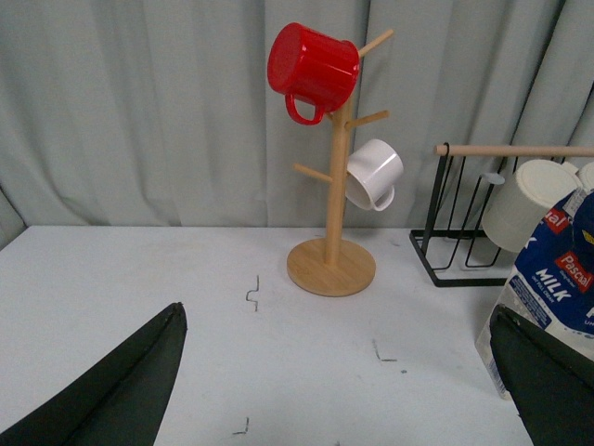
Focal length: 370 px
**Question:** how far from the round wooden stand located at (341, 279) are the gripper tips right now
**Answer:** 40.7 centimeters

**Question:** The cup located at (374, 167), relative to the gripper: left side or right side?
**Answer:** right

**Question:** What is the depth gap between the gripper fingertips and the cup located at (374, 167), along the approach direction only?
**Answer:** 36.5 centimeters

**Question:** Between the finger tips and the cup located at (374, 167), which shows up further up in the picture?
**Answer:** the cup located at (374, 167)

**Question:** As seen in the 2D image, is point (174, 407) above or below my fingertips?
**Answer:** below

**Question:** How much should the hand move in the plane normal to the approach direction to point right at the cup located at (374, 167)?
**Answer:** right: 8.9 centimeters / down: 9.8 centimeters

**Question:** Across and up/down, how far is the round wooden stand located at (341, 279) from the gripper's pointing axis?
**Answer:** right: 5.1 centimeters / down: 24.1 centimeters

